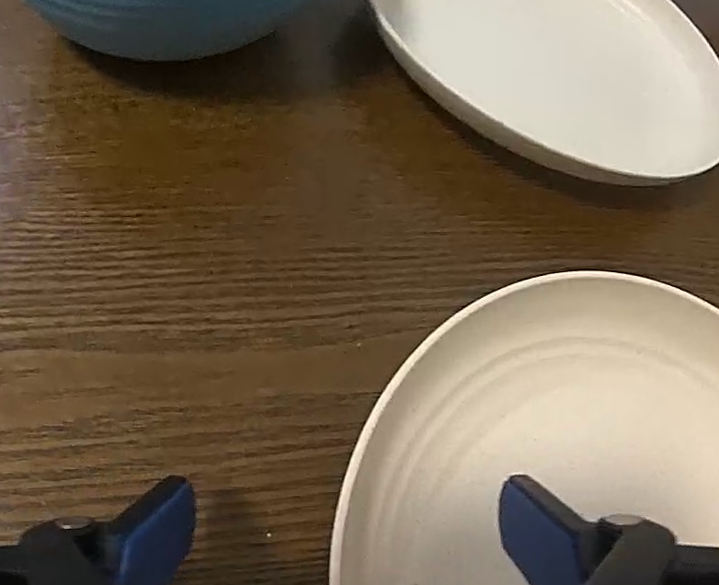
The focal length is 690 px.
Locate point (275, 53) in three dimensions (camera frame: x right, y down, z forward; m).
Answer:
(-0.035, -0.101, 0.279)

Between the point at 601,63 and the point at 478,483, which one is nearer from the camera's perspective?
the point at 478,483

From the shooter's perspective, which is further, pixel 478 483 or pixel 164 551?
pixel 478 483

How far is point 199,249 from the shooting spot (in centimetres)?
22.2

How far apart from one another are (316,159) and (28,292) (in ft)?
0.376

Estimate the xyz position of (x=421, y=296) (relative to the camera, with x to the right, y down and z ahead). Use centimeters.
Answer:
(2.1, 0.1, 23.3)

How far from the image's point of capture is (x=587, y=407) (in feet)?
0.706

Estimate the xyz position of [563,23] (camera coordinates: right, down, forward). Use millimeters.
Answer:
(107, -143, 333)

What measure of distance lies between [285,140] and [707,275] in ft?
0.618

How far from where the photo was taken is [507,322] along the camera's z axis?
20.7cm

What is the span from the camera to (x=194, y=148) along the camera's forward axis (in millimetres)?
244

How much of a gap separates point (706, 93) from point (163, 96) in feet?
0.863

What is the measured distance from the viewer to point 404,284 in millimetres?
234

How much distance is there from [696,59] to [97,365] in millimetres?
328

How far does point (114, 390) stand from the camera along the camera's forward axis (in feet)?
0.627

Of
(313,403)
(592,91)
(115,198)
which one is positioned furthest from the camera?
(592,91)

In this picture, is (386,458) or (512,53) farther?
(512,53)

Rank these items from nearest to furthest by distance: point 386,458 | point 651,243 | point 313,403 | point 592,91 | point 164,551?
point 164,551 < point 386,458 < point 313,403 < point 651,243 < point 592,91

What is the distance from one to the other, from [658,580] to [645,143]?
262 millimetres

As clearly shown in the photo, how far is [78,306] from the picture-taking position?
202 mm

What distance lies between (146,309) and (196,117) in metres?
0.084

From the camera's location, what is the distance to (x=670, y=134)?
0.302 metres

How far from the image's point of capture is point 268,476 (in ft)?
0.622
